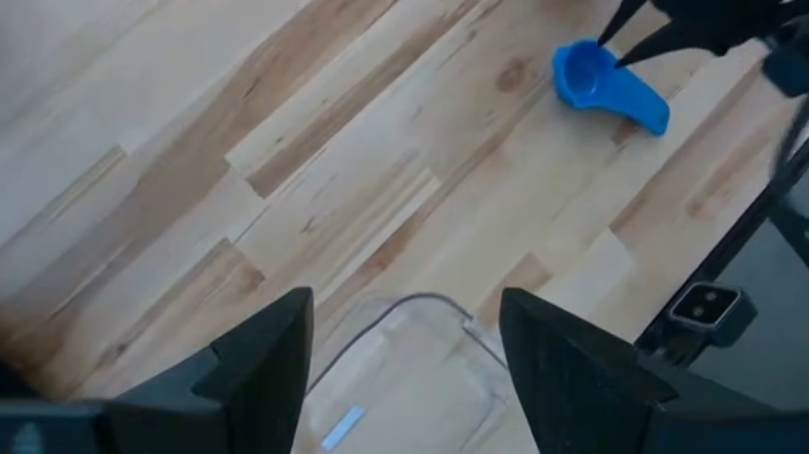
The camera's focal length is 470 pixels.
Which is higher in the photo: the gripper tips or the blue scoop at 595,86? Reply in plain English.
In the photo, the blue scoop at 595,86 appears higher than the gripper tips.
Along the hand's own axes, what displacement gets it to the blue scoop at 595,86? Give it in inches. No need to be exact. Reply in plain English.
It's 7 inches to the right, 1 inch up and 12 inches forward.
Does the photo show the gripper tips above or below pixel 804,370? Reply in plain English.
The gripper tips appear above pixel 804,370 in the photo.
